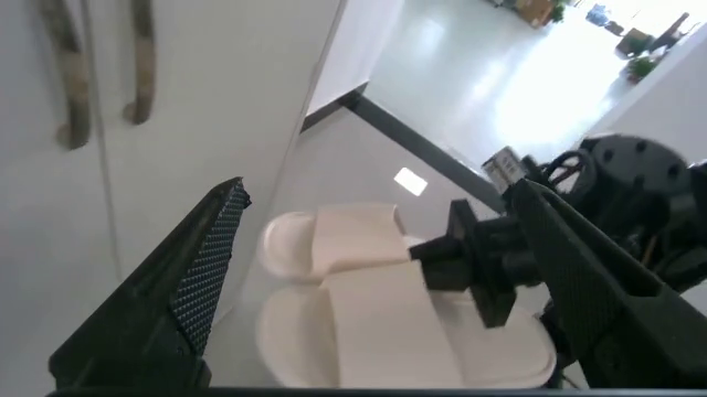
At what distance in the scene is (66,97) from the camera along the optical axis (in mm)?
221

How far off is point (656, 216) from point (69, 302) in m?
0.452

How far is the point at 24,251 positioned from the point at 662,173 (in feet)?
1.394

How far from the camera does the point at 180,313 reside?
0.264 ft

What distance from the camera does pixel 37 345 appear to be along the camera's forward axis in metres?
0.294

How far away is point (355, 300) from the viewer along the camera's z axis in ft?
0.910

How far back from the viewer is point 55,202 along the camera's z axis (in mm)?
248

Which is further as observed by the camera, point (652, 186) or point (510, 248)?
point (510, 248)

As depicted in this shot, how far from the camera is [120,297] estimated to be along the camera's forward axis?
7.6 centimetres

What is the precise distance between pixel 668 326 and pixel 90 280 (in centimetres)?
38.5

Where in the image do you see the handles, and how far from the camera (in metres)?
(66, 77), 0.215 metres

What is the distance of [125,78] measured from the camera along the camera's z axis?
252 mm

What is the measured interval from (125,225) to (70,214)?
0.208 feet

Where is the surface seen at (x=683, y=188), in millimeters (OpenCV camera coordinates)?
(205, -11, 221)

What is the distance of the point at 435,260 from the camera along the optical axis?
0.303m

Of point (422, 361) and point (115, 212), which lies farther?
point (115, 212)

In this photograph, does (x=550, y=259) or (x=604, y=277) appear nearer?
(x=604, y=277)

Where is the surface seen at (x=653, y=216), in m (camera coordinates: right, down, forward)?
(0.197, 0.007, 0.234)
